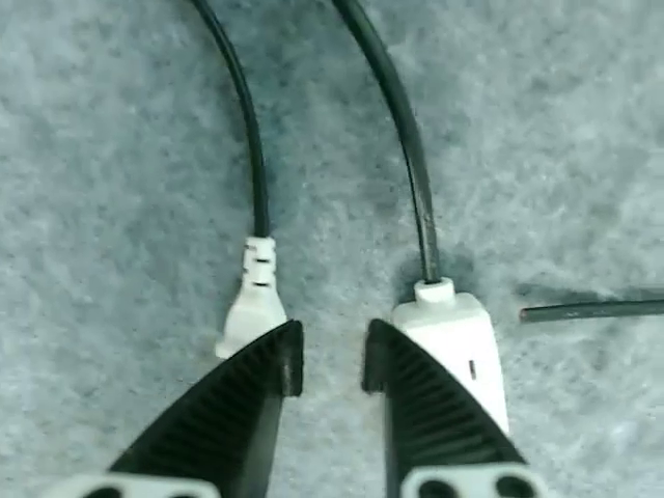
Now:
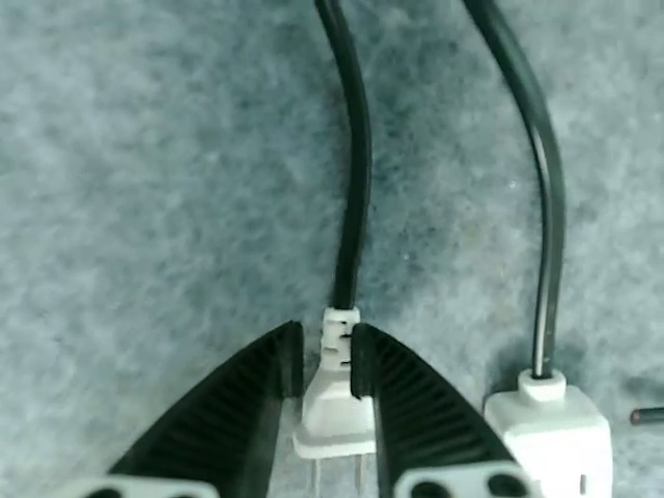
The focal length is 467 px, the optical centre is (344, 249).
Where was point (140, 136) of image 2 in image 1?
[74, 98]
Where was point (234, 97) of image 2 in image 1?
[147, 59]
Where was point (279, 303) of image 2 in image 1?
[205, 236]
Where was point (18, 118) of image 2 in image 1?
out of view
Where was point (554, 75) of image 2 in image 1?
[408, 21]
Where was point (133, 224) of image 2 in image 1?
[75, 174]
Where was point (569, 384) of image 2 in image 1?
[462, 290]
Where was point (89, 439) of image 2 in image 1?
[58, 368]
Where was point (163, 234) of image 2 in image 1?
[101, 181]
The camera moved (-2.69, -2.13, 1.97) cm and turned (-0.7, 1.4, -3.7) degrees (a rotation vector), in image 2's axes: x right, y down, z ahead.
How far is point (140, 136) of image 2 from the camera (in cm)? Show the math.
In image 1: (74, 98)
Lens distortion: small
With the camera's turn undone = (74, 98) rotated by (0.7, -1.4, 3.7) degrees = (68, 72)
Parallax in x = 68 - 140 = -72 px
Pixels from centre = 68 - 344 = -276 px
Depth = (focal length * move right - pixels from centre * move ahead) / parallax = (467 * (-2.69) - (-276) * 1.97) / (-72) = (-1256.23 - (-543.72)) / (-72) = -712.51 / (-72) = 9.9 cm
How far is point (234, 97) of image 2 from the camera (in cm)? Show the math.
In image 1: (147, 59)
Lens distortion: small
With the camera's turn undone = (147, 59) rotated by (0.7, -1.4, 3.7) degrees = (145, 37)
Parallax in x = 145 - 234 = -89 px
Pixels from centre = 145 - 344 = -199 px
Depth = (focal length * move right - pixels from centre * move ahead) / parallax = (467 * (-2.69) - (-199) * 1.97) / (-89) = (-1256.23 - (-392.03)) / (-89) = -864.2 / (-89) = 9.7 cm
